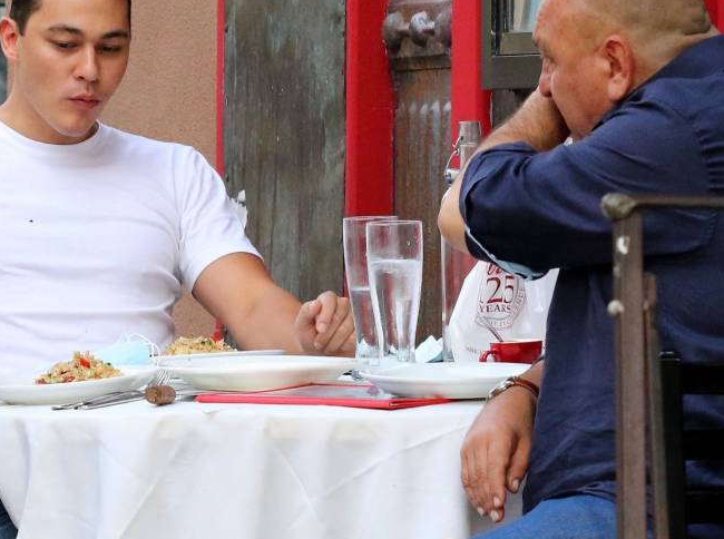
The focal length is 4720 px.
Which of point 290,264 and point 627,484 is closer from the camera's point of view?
point 627,484

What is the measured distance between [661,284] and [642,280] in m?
1.52

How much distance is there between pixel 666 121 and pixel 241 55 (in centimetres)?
464

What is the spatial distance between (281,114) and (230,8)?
47 cm

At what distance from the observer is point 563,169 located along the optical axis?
6.36 meters

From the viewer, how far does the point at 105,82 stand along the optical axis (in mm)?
8988

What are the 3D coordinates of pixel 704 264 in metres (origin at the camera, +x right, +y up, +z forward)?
(0.45, 0.01, 6.28)

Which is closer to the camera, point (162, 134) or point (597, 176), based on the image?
point (597, 176)

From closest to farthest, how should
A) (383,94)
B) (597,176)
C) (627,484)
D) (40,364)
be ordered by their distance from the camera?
(627,484) → (597,176) → (40,364) → (383,94)

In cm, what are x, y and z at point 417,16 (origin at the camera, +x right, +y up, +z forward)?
(12, 54, 1011)

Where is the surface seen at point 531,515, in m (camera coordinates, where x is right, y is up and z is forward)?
(0.23, -0.33, 6.36)

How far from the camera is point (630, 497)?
4713 millimetres

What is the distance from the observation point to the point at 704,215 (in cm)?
625

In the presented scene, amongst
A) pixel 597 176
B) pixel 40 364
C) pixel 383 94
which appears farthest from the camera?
pixel 383 94

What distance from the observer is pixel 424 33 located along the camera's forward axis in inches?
395

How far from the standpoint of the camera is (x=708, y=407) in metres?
6.25

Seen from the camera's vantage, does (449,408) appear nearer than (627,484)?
No

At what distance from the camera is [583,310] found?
6.47 m

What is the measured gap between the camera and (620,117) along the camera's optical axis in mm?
6402

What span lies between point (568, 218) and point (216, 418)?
1.78ft

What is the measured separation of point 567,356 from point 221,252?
9.59ft

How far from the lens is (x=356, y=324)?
7103 millimetres

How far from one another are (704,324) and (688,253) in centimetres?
10
